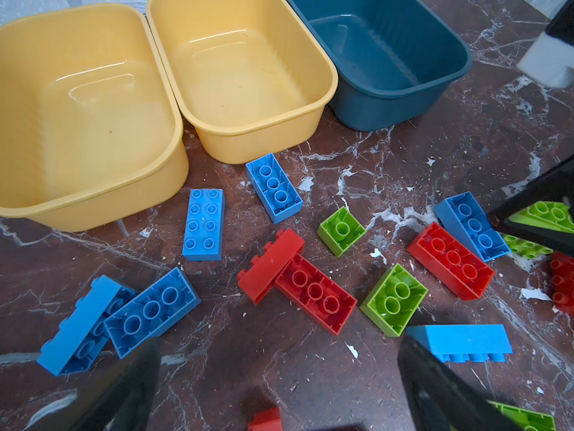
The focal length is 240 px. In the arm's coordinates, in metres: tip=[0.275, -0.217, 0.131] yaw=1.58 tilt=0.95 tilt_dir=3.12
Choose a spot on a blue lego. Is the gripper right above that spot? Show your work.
Blue lego: at (70, 352)
Going straight down, the gripper lands at: (268, 352)
Gap right in the picture ≈ -0.140 m
Gap up in the picture ≈ 0.001 m
Picture right, in the arm's axes = (cos(yaw), sin(yaw)) = (cos(1.58), sin(1.58)) = (-0.009, 1.000)
Picture up, in the arm's axes = (-sin(yaw), cos(yaw)) = (-1.000, -0.009)
Move = gap right × picture right + gap up × picture up = -0.140 × (-0.009, 1.000) + 0.001 × (-1.000, -0.009) = (0.000, -0.140) m
Goal = tip + move = (0.275, -0.217) + (0.000, -0.140) = (0.275, -0.357) m
Length of the move = √(0.000² + (-0.140)²) = 0.140 m
Lined up (within 0.02 m)? 0.140 ≥ 0.02, so no
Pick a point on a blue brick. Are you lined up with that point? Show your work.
Blue brick: at (278, 195)
Going straight down, the gripper lands at: (268, 352)
Gap right in the picture ≈ 0.007 m
Gap up in the picture ≈ 0.130 m
Picture right, in the arm's axes = (cos(yaw), sin(yaw)) = (cos(1.58), sin(1.58)) = (-0.009, 1.000)
Picture up, in the arm's axes = (-sin(yaw), cos(yaw)) = (-1.000, -0.009)
Move = gap right × picture right + gap up × picture up = 0.007 × (-0.009, 1.000) + 0.130 × (-1.000, -0.009) = (-0.130, 0.006) m
Goal = tip + move = (0.275, -0.217) + (-0.130, 0.006) = (0.145, -0.211) m
Length of the move = √((-0.130)² + 0.006²) = 0.130 m
Lined up (within 0.02 m)? 0.130 ≥ 0.02, so no
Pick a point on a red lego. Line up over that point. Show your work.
Red lego: at (448, 259)
Going straight down, the gripper lands at: (268, 352)
Gap right in the picture ≈ 0.164 m
Gap up in the picture ≈ 0.069 m
Picture right, in the arm's axes = (cos(yaw), sin(yaw)) = (cos(1.58), sin(1.58)) = (-0.009, 1.000)
Picture up, in the arm's axes = (-sin(yaw), cos(yaw)) = (-1.000, -0.009)
Move = gap right × picture right + gap up × picture up = 0.164 × (-0.009, 1.000) + 0.069 × (-1.000, -0.009) = (-0.070, 0.163) m
Goal = tip + move = (0.275, -0.217) + (-0.070, 0.163) = (0.205, -0.054) m
Length of the move = √((-0.070)² + 0.163²) = 0.177 m
Lined up to begin with (within 0.02 m)? 0.177 ≥ 0.02, so no
